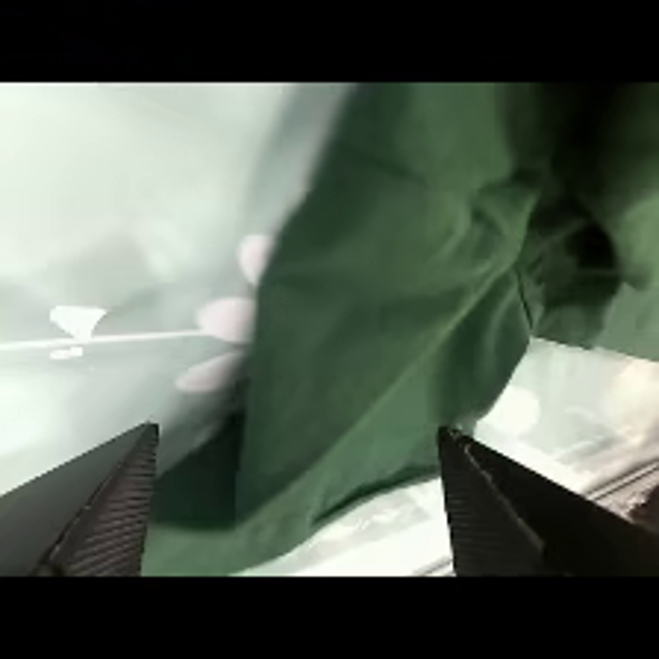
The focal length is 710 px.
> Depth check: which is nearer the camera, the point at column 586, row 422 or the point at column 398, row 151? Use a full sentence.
Looking at the point at column 586, row 422 and the point at column 398, row 151, what sits nearer the lens is the point at column 398, row 151.
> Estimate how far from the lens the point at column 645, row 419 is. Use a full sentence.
From the lens, the point at column 645, row 419 is about 548 millimetres away.
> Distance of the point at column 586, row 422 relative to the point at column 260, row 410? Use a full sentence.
distance from the point at column 260, row 410 to the point at column 586, row 422 is roughly 308 millimetres
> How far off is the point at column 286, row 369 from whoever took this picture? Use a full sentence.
Seen from the camera, the point at column 286, row 369 lies at a depth of 215 millimetres.
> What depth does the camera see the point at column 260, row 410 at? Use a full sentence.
The point at column 260, row 410 lies at roughly 219 millimetres from the camera.
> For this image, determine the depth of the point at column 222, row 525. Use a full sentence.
The estimated depth of the point at column 222, row 525 from the camera is 235 millimetres.
